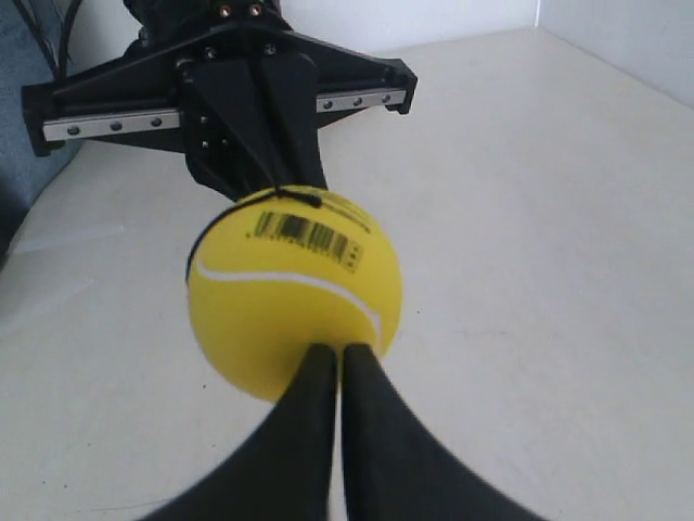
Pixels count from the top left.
- the point at (x=299, y=406)/the point at (x=679, y=454) farther from lens: the point at (x=679, y=454)
- the ball distance from viewpoint: 0.11 m
- lens-to-point at (x=106, y=48) distance: 0.71 m
